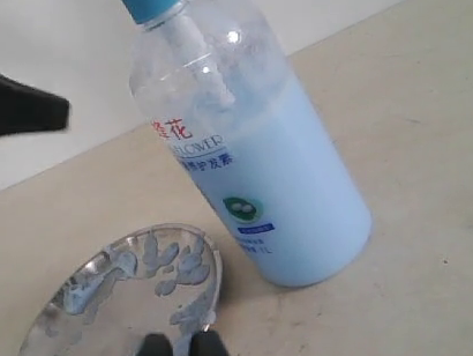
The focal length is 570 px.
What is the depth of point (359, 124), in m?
0.481
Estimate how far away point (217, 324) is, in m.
0.401
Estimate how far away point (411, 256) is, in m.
0.348
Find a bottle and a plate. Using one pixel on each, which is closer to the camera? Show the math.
Bottle: at (269, 176), depth ≈ 32.6 cm
Plate: at (114, 320), depth ≈ 47.2 cm
Comparison: 32.6 < 47.2
Closer to the camera: bottle
